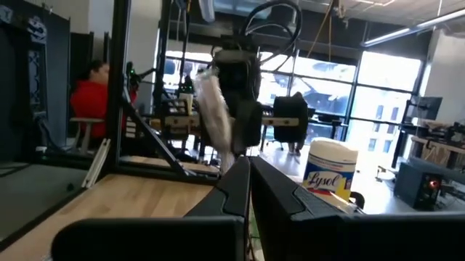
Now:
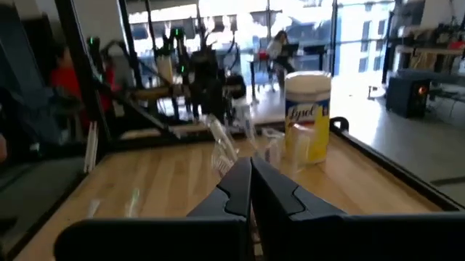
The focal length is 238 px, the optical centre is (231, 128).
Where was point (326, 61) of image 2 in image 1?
[338, 133]
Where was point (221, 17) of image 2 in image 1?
hidden
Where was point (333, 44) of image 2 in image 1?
[347, 118]
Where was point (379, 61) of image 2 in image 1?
[389, 144]
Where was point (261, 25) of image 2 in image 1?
[280, 87]
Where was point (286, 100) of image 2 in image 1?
[307, 162]
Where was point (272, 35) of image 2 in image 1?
[291, 96]
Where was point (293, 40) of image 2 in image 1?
[310, 105]
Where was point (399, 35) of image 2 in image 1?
[414, 125]
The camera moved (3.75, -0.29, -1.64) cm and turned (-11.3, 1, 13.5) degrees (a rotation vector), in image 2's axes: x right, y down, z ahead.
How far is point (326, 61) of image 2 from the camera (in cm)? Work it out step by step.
Same point in image 1: (338, 133)
Lens distortion: small
Corrected for the turn = (338, 133) rotated by (11.3, -1, -13.5) degrees = (328, 61)
Disparity in x = 328 - 326 = 2 px, too small to triangulate
Estimated depth: about 414.4 cm
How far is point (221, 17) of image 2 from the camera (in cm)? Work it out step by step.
Same point in image 1: hidden, so can't triangulate
Estimated depth: about 399.7 cm
